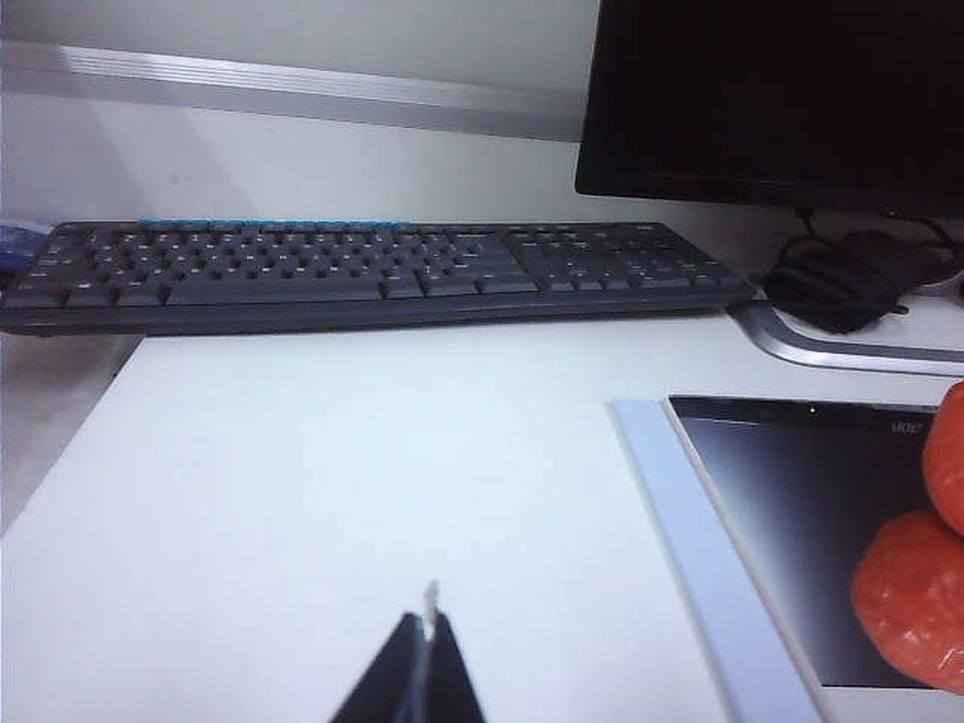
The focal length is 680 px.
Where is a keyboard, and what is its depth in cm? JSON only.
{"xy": [106, 277], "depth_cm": 38.5}
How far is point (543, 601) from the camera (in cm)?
23.6
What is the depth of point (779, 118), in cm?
39.0
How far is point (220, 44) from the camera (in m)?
0.509
